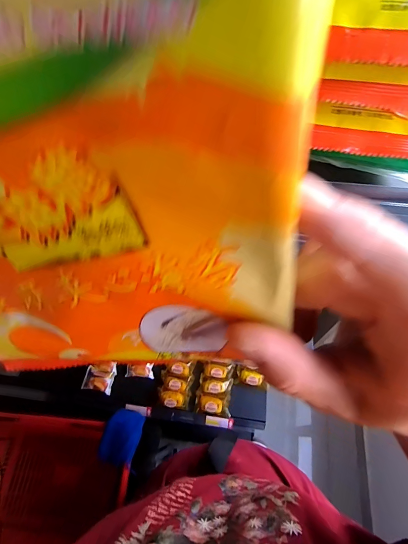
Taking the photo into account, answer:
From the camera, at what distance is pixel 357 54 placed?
13.2 cm

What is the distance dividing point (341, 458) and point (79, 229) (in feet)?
5.360

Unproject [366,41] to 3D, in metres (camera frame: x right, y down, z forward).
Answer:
(0.070, -0.099, 0.130)

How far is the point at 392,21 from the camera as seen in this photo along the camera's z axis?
0.418ft

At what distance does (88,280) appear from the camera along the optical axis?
0.334 feet

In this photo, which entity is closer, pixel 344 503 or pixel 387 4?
pixel 387 4

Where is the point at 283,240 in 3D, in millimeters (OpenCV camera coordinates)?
(22, -8, 82)

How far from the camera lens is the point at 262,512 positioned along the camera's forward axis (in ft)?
1.004

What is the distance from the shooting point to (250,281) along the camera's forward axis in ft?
0.316

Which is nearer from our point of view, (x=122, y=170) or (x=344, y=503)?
(x=122, y=170)

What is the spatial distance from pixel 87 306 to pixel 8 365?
3.60 inches

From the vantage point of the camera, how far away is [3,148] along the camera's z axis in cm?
7.2

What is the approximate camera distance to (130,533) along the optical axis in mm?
296

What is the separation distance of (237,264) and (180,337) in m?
0.049

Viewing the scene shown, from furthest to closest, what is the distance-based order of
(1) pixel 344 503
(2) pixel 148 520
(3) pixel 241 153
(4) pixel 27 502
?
(1) pixel 344 503, (4) pixel 27 502, (2) pixel 148 520, (3) pixel 241 153

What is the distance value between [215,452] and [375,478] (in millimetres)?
1091

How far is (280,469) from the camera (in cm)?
45.4

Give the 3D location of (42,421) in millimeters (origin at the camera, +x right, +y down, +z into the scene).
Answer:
(-436, 404, 811)

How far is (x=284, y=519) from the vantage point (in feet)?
0.971

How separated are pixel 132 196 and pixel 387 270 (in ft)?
0.229

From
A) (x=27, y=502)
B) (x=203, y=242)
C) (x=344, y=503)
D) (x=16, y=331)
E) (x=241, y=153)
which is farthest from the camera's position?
(x=344, y=503)

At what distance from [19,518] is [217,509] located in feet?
2.939

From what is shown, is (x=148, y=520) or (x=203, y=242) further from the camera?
(x=148, y=520)
